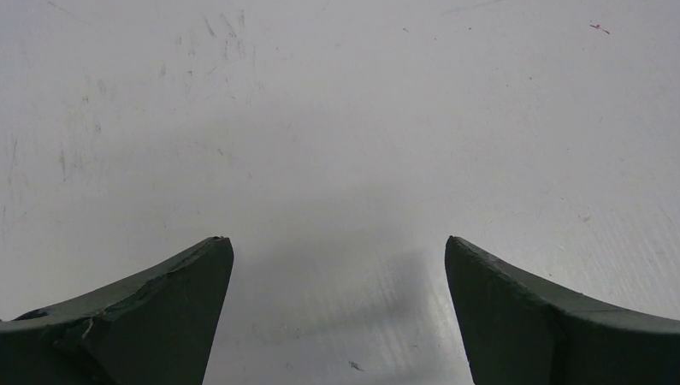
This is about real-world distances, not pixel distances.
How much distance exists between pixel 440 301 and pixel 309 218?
77 mm

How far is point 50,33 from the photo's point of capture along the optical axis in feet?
0.804

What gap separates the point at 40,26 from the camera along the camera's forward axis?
9.74 inches

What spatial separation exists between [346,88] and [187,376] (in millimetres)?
168

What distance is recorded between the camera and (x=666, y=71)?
0.705ft

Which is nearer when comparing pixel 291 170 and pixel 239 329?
pixel 239 329

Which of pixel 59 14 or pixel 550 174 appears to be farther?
pixel 59 14

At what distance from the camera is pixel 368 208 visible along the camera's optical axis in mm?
195

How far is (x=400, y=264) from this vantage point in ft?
0.603

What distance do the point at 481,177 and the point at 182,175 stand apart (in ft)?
0.534

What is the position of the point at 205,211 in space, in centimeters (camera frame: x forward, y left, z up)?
(19.8, 7.2, -1.0)

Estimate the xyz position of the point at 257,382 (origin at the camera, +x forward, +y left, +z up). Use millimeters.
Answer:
(168, 38, -87)

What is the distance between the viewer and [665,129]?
7.98 inches

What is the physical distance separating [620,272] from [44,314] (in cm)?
22.3

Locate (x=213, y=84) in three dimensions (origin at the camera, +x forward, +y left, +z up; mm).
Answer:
(225, 77, 65)

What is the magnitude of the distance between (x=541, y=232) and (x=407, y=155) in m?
0.078

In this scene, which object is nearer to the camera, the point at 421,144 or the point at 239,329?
the point at 239,329

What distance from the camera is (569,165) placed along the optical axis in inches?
7.78

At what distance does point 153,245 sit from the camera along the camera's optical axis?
19.3 centimetres

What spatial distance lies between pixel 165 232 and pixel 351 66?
142 millimetres

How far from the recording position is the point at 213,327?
0.429ft
